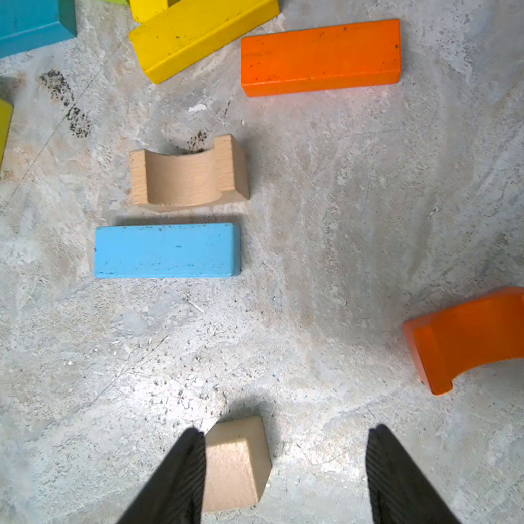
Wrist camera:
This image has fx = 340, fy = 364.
1. What translation vector, in centimeters, points from the camera to the blue bar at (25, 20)? Axes: x right, y down, z forward.
-16.4, -14.3, 22.4
